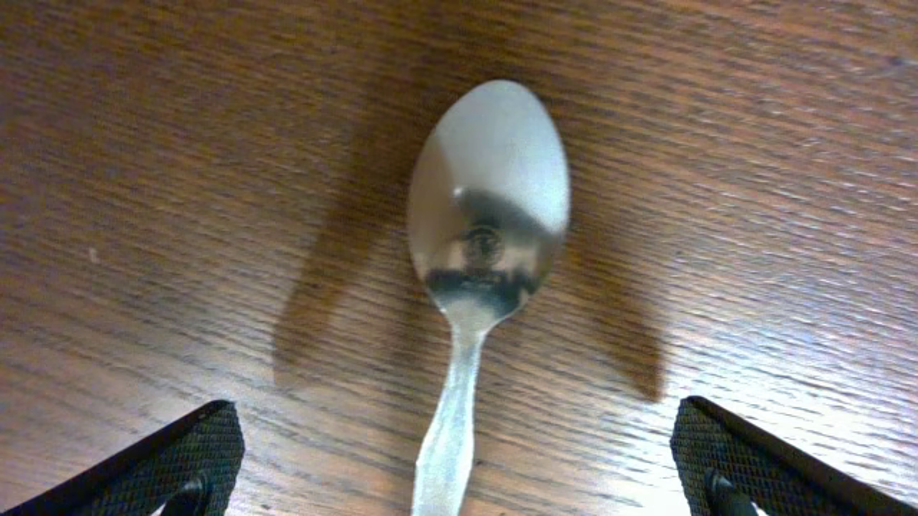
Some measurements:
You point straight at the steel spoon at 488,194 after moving 0.2 inches to the right and 1.9 inches up.
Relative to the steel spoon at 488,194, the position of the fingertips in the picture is lower.
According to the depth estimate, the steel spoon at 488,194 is 3.1 inches from the camera.
